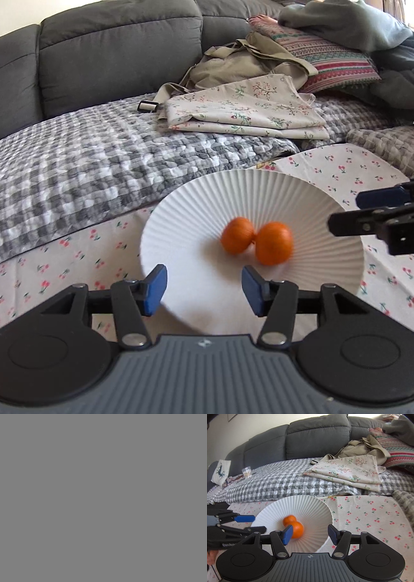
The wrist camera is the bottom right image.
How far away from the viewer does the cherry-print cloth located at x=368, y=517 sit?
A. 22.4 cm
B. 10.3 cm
A.
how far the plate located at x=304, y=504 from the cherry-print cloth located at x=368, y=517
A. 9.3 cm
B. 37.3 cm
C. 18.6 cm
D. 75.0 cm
C.
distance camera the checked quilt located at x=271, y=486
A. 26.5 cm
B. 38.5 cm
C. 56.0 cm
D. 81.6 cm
B.
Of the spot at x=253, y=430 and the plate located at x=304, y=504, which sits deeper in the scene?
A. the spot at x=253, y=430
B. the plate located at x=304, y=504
A.
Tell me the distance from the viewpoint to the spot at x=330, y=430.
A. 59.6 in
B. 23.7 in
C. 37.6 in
B.
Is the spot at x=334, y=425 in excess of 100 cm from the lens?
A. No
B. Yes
A.
